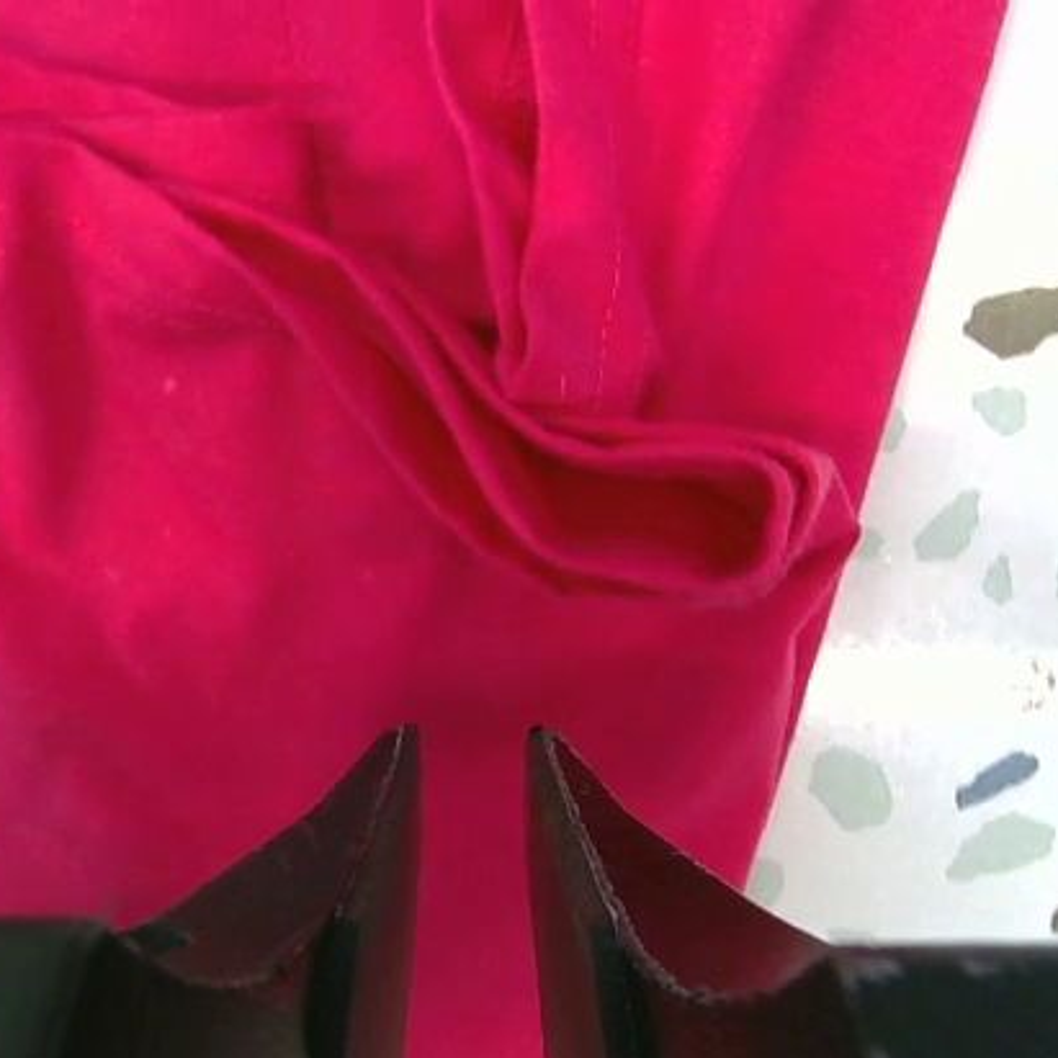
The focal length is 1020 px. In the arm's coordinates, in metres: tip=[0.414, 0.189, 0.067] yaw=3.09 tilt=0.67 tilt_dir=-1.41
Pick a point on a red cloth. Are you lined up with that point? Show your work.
Red cloth: pixel (238, 387)
Where the gripper would land if lowered vertically: (504, 687)
Offset right in the image ≈ -0.045 m
Offset up in the image ≈ 0.053 m
Image right, in the arm's axes = (cos(yaw), sin(yaw)) = (cos(3.09), sin(3.09)) = (-0.999, 0.052)
Image up, in the arm's axes = (-sin(yaw), cos(yaw)) = (-0.052, -0.999)
Move = offset right × image right + offset up × image up = -0.045 × (-0.999, 0.052) + 0.053 × (-0.052, -0.999) = (0.042, -0.055) m
New position = tip + move = (0.414, 0.189) + (0.042, -0.055) = (0.456, 0.134) m
Distance to move = √(0.042² + (-0.055)²) = 0.069 m
Lined up (within 0.02 m)? 0.069 ≥ 0.02, so no
